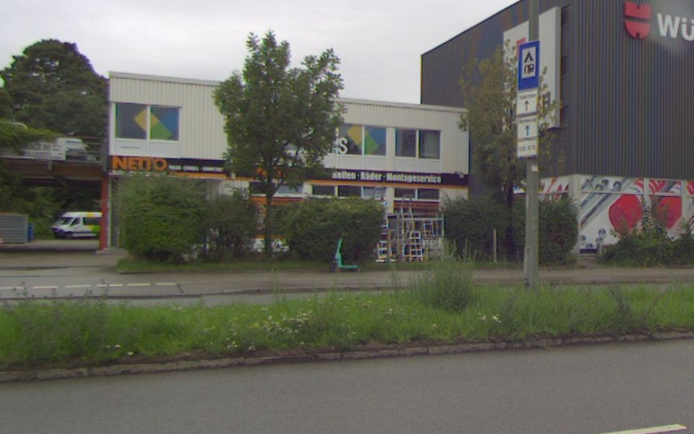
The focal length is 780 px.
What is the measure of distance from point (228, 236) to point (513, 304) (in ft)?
60.4

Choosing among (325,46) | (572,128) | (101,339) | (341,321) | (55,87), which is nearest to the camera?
(101,339)

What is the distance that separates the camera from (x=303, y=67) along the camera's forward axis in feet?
88.9

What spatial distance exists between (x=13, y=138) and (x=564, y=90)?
26.0 meters

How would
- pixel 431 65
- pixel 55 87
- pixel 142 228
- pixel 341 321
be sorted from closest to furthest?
pixel 341 321, pixel 142 228, pixel 431 65, pixel 55 87

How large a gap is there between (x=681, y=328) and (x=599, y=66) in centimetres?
2682

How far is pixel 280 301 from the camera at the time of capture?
878 centimetres

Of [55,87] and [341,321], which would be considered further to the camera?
[55,87]

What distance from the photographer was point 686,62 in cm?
3513

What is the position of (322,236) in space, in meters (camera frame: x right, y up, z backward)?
(-0.69, -0.59, -26.24)

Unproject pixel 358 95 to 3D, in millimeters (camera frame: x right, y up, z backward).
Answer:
(751, 6237, -42430)

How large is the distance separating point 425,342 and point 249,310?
185 cm

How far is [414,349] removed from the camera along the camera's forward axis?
8.12 metres

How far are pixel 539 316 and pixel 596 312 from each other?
2.61ft

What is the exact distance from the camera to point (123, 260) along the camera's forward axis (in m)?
24.6

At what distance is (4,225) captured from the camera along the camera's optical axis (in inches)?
2562

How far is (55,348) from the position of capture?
738 cm

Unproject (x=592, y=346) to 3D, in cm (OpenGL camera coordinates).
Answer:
(270, -138, -827)

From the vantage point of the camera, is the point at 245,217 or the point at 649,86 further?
the point at 649,86

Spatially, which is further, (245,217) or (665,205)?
(665,205)

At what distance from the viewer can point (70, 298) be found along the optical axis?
8.05 m

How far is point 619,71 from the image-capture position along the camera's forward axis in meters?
34.0

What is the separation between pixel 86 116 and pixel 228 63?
61.8 meters
